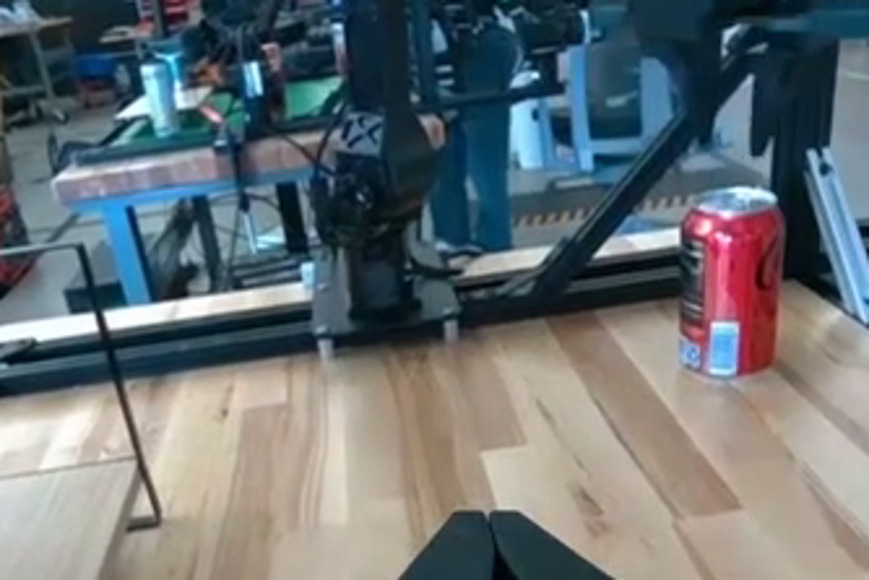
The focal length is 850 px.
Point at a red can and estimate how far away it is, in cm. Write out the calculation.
Position in the image: (735, 219)
Endpoints: (731, 188), (731, 375)
Apparent span = 375 − 188 = 187 px
Physical span ≈ 12.6 cm
Depth = focal length × physical span ÷ apparent span = 850 × 12.6 ÷ 187 = 57.3 cm
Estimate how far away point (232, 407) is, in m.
0.654
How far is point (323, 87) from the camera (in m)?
2.068
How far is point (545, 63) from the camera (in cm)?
177.9
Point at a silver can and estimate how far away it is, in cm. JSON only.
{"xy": [157, 71], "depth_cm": 193.1}
